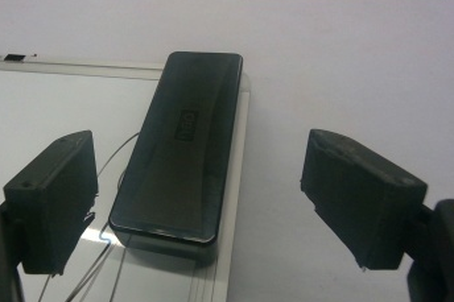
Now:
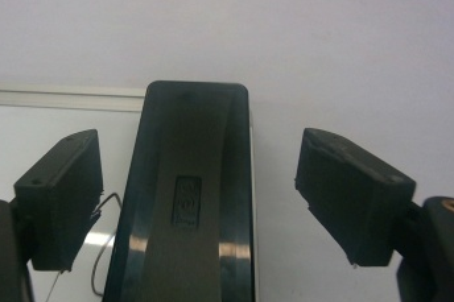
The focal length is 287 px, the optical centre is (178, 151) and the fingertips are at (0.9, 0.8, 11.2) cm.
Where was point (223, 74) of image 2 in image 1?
[229, 50]
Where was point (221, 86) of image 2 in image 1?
[222, 55]
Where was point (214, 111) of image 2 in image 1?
[212, 74]
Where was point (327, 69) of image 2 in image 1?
[325, 55]
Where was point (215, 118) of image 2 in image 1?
[212, 81]
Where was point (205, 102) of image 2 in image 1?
[206, 64]
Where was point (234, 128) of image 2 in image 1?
[226, 93]
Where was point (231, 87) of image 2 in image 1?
[230, 56]
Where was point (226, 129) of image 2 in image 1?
[219, 93]
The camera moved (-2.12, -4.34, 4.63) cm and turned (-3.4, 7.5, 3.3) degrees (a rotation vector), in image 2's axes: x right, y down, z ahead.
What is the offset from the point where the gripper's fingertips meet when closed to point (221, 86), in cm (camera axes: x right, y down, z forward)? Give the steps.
Same point in image 1: (222, 55)
Lens distortion: small
Without the rotation = (222, 55) rotated by (3.4, -7.5, -3.3) degrees = (179, 35)
Shift in y = 35 - 86 = -51 px
Pixels from centre = 35 - 151 = -116 px
Depth = (focal length * move down - pixels from centre * move ahead) / shift = (287 * (-4.34) - (-116) * 4.63) / (-51) = (-1245.58 - (-537.08)) / (-51) = -708.5 / (-51) = 13.9 cm
Right of the camera = (x - centre x) * depth / focal length = (221 - 178) * 13.9 / 287 = 2.1 cm
Down from the camera = (y - centre y) * depth / focal length = (86 - 151) * 13.9 / 287 = -3.1 cm
From the fingertips = (right, down, depth) - fingertips = (2.1, -3.1, 13.9) - (0.9, 0.8, 11.2) = (1.2, -3.9, 2.7) cm
Between the fingers? no
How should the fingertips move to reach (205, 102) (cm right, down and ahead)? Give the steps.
Same point in image 1: (206, 64)
Lens distortion: small
Without the rotation = (206, 64) rotated by (3.4, -7.5, -3.3) degrees = (163, 45)
Shift in y = 45 - 102 = -57 px
Pixels from centre = 45 - 151 = -106 px
Depth = (focal length * move down - pixels from centre * move ahead) / shift = (287 * (-4.34) - (-106) * 4.63) / (-57) = (-1245.58 - (-490.78)) / (-57) = -754.8 / (-57) = 13.2 cm
Right of the camera = (x - centre x) * depth / focal length = (205 - 178) * 13.2 / 287 = 1.2 cm
Down from the camera = (y - centre y) * depth / focal length = (102 - 151) * 13.2 / 287 = -2.3 cm
From the fingertips = (right, down, depth) - fingertips = (1.2, -2.3, 13.2) - (0.9, 0.8, 11.2) = (0.3, -3.1, 2.0) cm
Between the fingers? no
